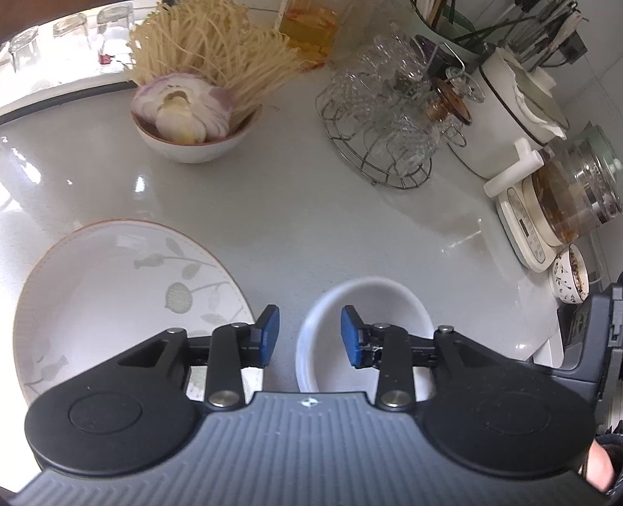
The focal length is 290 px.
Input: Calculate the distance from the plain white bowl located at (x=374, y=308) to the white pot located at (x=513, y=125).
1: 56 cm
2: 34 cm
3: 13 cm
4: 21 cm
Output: 2
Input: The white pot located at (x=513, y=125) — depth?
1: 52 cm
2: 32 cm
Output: 2
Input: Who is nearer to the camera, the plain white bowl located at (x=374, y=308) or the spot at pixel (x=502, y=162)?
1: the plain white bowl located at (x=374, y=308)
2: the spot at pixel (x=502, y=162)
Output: 1
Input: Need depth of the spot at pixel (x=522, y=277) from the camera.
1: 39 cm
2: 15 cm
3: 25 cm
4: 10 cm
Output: 1
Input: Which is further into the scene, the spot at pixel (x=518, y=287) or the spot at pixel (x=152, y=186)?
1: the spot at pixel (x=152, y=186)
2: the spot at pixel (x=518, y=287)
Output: 2
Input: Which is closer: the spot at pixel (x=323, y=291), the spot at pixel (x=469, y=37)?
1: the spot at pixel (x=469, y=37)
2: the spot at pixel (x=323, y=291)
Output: 2
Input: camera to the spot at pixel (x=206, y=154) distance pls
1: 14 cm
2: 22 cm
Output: 2
